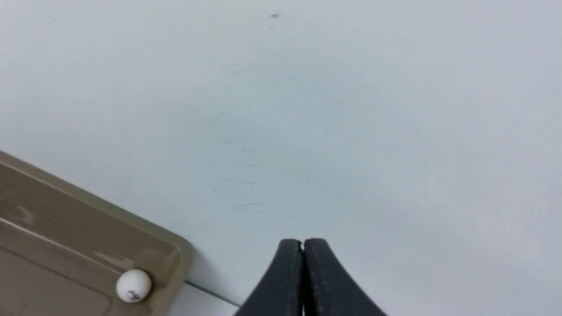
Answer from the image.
Q1. the depth at pixel (124, 165)?
A1. 393 millimetres

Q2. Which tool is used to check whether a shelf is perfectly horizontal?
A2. A spirit level

Q3. How far do you reckon the point near (134, 285) is from pixel (124, 165)?
A3. 179 millimetres

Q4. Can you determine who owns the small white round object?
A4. No, the photo does not show who owns it.

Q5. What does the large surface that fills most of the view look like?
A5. It is a plain, pale white surface with a few faint dark marks.

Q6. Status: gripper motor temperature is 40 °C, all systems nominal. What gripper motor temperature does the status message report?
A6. The status message reports a gripper motor temperature of 40 °C.

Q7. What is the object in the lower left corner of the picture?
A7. It is a brown, shallow tray-like container with raised edges and a rounded corner.

